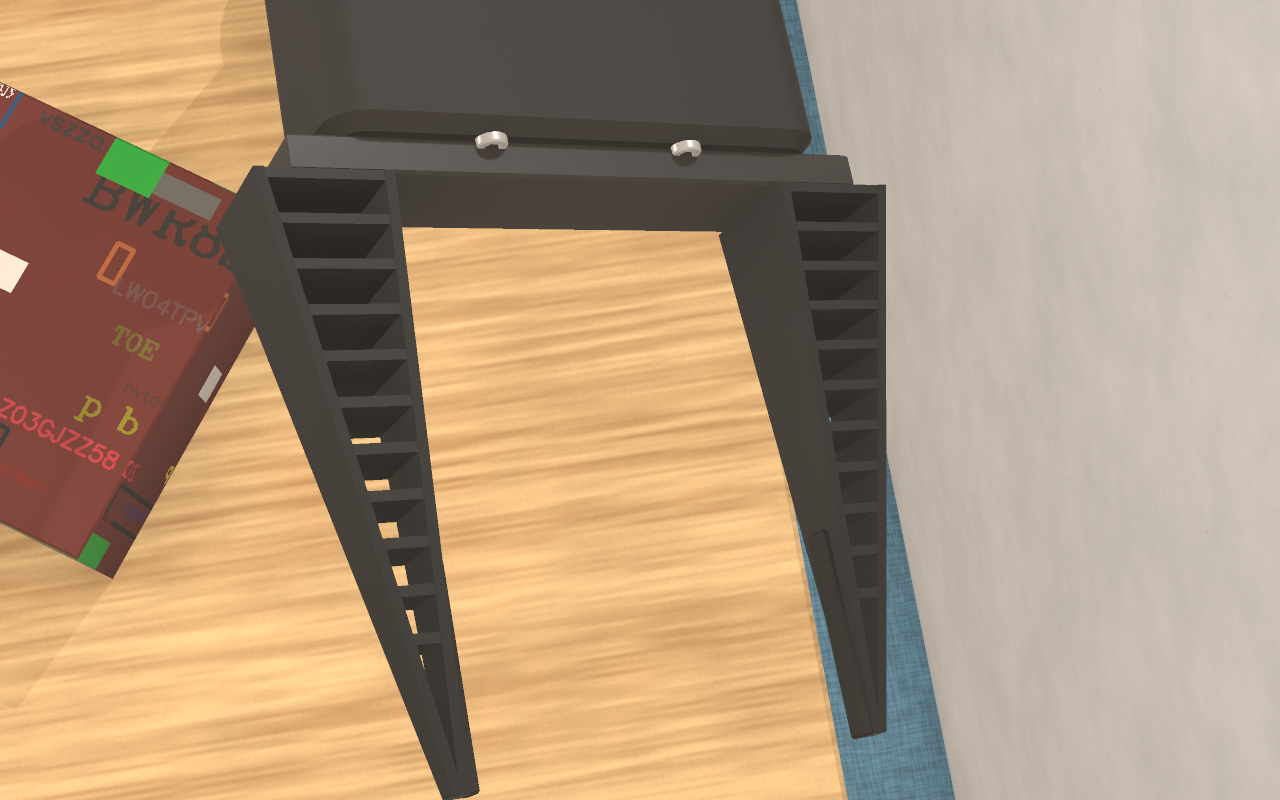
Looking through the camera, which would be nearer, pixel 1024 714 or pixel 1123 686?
pixel 1123 686

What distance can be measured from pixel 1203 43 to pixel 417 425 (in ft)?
1.430

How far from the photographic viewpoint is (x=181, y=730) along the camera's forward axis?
586mm

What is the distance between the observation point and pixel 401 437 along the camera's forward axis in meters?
0.256

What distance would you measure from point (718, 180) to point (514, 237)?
0.350 meters

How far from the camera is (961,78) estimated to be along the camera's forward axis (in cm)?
91.9

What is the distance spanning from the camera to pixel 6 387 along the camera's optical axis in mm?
570

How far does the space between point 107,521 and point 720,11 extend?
13.60 inches

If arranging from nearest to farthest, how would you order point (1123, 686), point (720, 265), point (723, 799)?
1. point (723, 799)
2. point (720, 265)
3. point (1123, 686)

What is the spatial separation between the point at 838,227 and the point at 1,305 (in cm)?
37.1

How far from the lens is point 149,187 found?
1.927 ft

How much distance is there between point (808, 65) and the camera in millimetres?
1344

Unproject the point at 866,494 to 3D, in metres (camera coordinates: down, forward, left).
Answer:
(0.015, 0.288, -0.037)

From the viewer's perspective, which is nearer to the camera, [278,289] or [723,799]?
[278,289]

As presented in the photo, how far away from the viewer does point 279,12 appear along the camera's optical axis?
0.900 feet

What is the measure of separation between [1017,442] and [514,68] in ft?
2.244

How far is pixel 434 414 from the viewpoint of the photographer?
24.19 inches

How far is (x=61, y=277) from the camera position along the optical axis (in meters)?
0.579

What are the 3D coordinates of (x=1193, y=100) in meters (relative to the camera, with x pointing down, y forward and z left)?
(-0.105, 0.620, -0.193)

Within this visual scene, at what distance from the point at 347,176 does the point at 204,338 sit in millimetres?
337

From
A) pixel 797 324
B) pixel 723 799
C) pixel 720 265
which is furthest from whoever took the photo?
pixel 720 265

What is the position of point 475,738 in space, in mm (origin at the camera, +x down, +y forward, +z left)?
(112, 588, 55)
